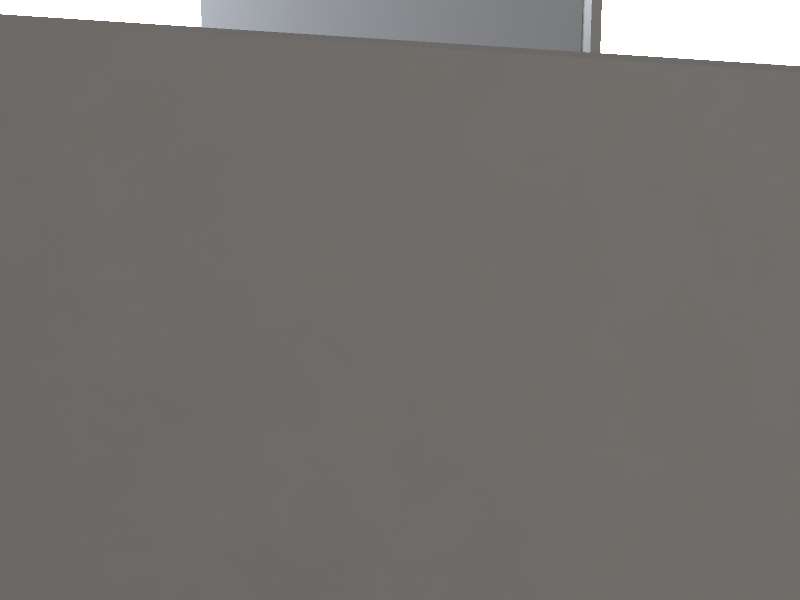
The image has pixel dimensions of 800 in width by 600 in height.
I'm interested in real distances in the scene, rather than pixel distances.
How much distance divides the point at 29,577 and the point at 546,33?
544mm

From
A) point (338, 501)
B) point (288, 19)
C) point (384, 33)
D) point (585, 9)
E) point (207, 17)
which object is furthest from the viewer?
point (207, 17)

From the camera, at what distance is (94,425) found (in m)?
1.498

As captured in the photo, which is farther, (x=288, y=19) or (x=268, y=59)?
(x=288, y=19)

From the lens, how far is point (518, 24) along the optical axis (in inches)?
55.94

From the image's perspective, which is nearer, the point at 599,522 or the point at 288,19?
the point at 599,522

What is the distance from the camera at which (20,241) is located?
4.849ft

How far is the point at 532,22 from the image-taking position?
1407 millimetres

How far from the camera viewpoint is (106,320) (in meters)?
1.472

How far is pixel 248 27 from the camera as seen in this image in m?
1.751

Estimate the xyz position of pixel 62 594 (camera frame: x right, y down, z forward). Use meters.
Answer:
(-0.243, 0.212, 1.546)

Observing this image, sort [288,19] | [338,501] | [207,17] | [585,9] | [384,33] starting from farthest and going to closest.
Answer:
[207,17] → [288,19] → [384,33] → [338,501] → [585,9]

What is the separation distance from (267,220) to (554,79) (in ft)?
0.721

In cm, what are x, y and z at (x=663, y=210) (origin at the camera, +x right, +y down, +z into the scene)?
(16.2, -5.5, 131.9)

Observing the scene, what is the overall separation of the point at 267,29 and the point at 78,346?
364mm

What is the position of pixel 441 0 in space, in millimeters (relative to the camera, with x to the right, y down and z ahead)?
(29, -209, 1497)

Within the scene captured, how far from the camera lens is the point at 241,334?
4.725 ft

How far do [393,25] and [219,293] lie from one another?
256mm

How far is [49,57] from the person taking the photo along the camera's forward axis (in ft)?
4.698

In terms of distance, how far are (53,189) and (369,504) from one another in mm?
302

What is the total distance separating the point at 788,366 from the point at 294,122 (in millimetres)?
350

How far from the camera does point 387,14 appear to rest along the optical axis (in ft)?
5.124
